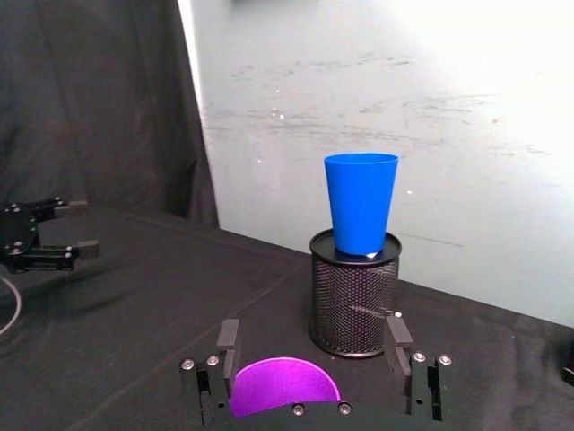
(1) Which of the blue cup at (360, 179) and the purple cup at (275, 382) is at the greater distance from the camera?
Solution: The blue cup is farther.
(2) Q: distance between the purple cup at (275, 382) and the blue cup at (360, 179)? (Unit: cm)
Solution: Best guess: 16.1 centimetres.
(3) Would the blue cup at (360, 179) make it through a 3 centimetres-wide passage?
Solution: no
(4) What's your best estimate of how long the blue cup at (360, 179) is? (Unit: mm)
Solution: Probably 95 millimetres.
